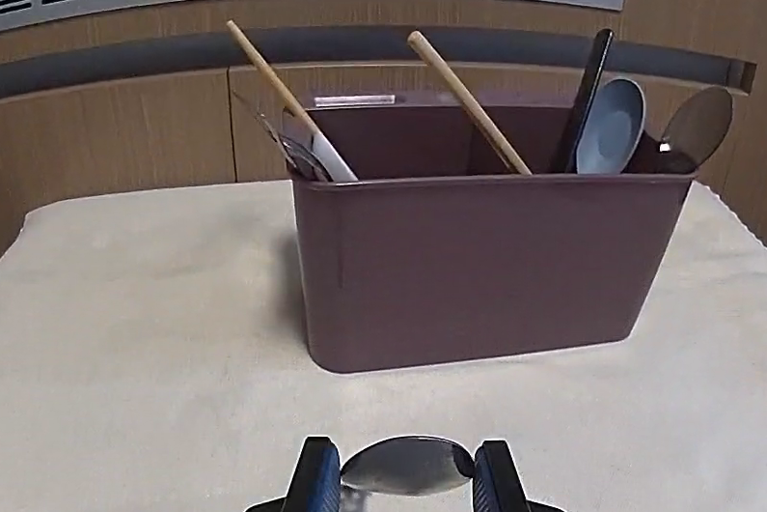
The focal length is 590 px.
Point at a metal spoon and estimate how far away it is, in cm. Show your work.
Location: (405, 467)
Opposite edges: (407, 436), (407, 496)
Apparent size = 496 - 436 = 60 px
Real size ≈ 1.4 cm
Depth = focal length · real size / apparent size = 590 · 1.4 / 60 = 13.8 cm
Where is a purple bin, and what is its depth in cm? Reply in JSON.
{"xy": [487, 273], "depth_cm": 25.7}
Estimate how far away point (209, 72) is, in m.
0.383
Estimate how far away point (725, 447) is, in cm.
24.8
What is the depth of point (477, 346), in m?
0.287
